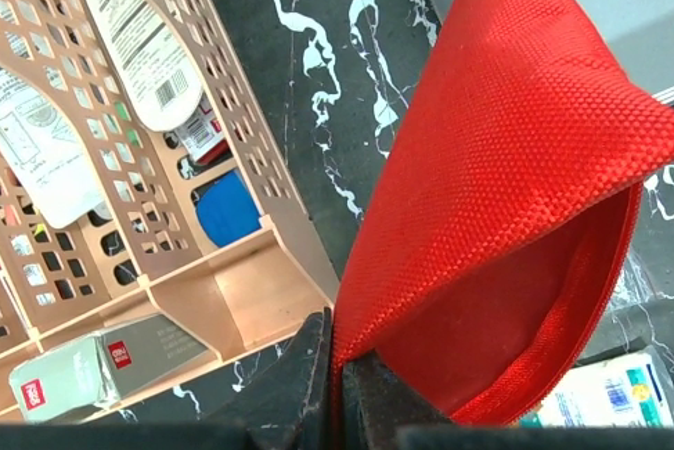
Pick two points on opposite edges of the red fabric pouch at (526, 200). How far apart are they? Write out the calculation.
Real size ≈ 5.9 cm
Opposite edges: (395, 143), (627, 245)
Size in pixels = √((627 − 395)² + (245 − 143)²) = 253 px
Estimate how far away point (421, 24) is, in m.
0.351
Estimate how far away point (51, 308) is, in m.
0.341
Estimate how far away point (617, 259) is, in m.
0.130
